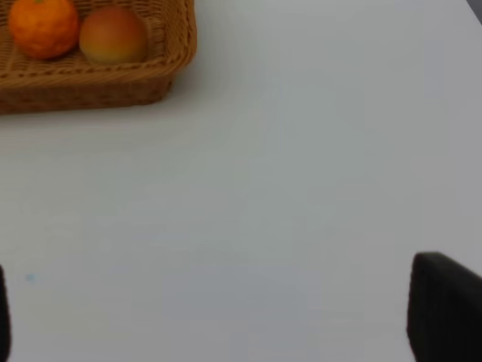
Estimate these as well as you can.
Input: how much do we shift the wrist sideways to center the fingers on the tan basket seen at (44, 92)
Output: left: 0.138m
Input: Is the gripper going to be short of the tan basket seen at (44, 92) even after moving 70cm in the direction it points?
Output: no
